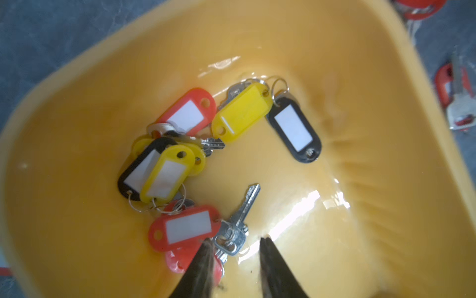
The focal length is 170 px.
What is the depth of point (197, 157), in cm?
11.2
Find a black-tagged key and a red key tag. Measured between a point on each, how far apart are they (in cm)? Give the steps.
Black-tagged key: pixel (288, 121), depth ≈ 11.6 cm
Red key tag: pixel (191, 114), depth ≈ 10.8 cm
Gap in the image plane ≈ 6.6 cm
Depth gap = 11.6 - 10.8 = 0.8 cm
Straight-line distance = √(gap in the image plane² + depth gap²) = √(6.6² + 0.8²) = 6.6 cm
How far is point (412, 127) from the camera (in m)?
0.07
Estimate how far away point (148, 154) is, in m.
0.11
